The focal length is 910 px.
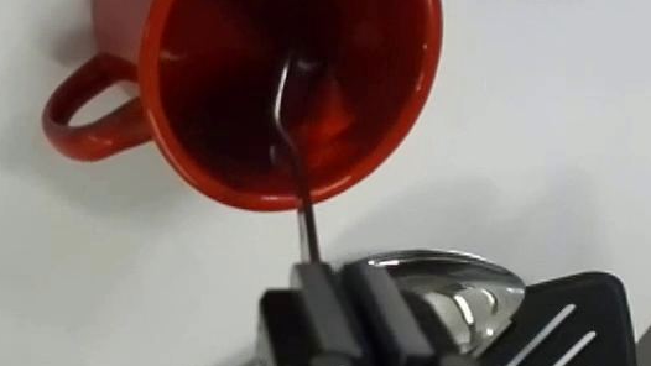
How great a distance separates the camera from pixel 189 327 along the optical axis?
14.53 inches

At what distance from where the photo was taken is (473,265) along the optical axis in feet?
1.250

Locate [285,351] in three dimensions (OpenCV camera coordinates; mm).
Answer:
(-6, 27, 143)

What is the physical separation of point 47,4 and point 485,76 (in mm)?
181

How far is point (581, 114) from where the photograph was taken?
41.7 cm

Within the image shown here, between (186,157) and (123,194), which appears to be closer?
(186,157)

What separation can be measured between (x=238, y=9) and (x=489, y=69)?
0.401 feet

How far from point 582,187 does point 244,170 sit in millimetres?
208

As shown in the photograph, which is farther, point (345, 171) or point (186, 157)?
point (345, 171)

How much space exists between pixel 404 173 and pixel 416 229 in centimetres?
2.9

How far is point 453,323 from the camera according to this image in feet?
1.248

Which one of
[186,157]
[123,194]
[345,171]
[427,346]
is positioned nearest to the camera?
[427,346]

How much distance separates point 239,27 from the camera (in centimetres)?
31.4

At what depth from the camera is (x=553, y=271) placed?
0.446 m

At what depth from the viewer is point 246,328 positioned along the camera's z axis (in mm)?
381

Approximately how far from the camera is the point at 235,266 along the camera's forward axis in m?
0.368

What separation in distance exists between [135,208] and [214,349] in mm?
77

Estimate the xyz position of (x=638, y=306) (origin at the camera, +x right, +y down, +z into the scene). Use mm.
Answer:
(152, 62, 480)

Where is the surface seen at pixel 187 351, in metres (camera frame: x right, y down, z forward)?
(-0.057, 0.071, 0.373)

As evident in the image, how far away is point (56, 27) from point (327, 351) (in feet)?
0.672

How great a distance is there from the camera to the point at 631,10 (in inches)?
16.05

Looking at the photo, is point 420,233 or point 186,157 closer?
point 186,157

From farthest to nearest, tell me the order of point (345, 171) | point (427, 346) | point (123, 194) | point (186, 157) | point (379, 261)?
point (379, 261) > point (123, 194) > point (345, 171) > point (186, 157) > point (427, 346)
